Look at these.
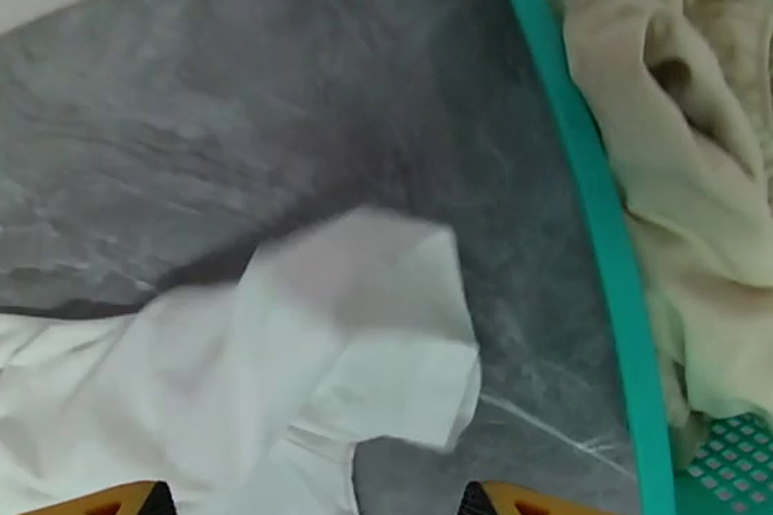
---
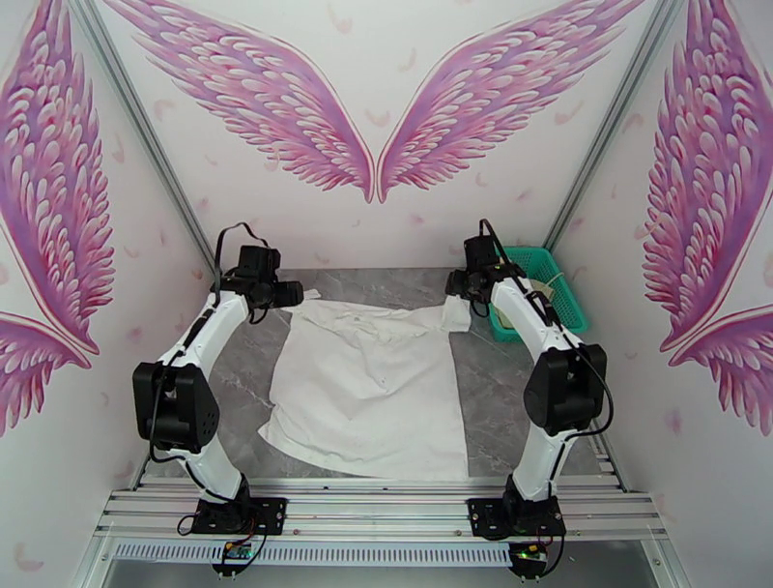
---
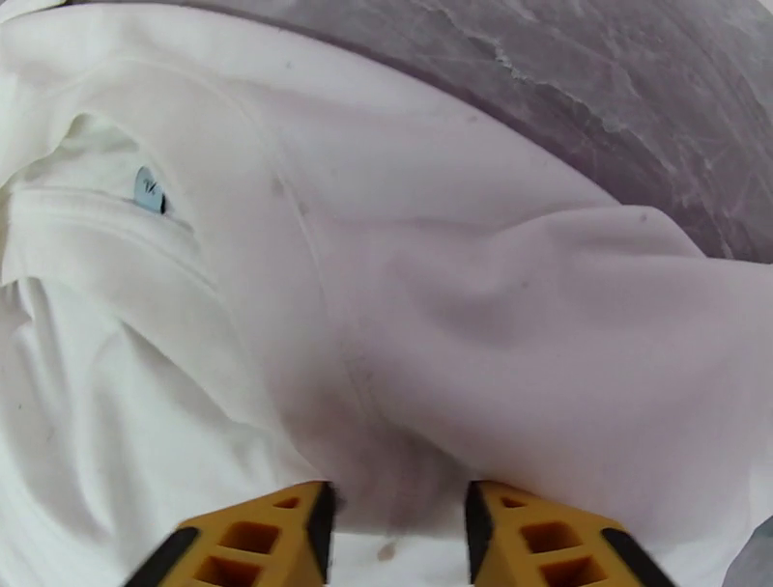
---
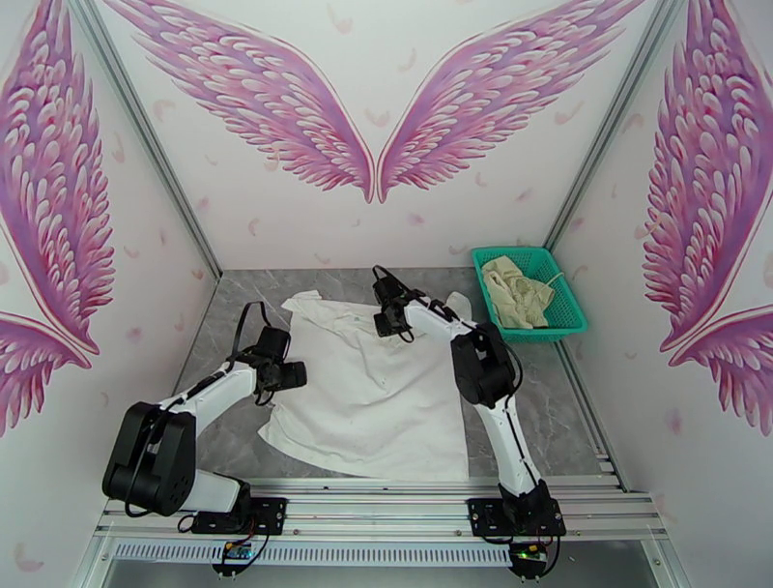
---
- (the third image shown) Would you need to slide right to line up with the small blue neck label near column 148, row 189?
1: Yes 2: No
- 2: No
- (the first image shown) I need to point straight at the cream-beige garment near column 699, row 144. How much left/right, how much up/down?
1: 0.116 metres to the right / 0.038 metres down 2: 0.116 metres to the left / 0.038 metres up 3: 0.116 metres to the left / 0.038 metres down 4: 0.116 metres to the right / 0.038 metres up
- 4: 0.116 metres to the right / 0.038 metres up
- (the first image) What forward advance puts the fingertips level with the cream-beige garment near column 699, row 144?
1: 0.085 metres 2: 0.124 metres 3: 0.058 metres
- 1: 0.085 metres
